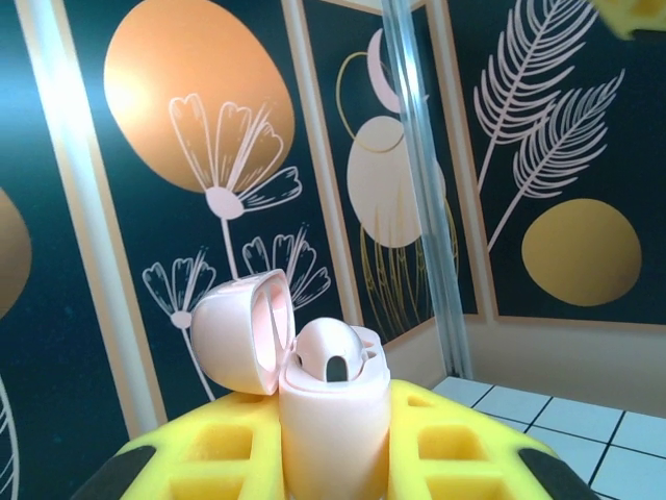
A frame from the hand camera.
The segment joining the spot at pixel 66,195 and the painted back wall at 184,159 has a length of 5.6 inches.
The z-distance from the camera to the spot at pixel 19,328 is 15.6 inches.
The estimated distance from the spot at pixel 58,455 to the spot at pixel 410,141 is 29.0 inches.
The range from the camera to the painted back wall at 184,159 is 20.4 inches.
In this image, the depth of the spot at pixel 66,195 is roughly 16.9 inches.
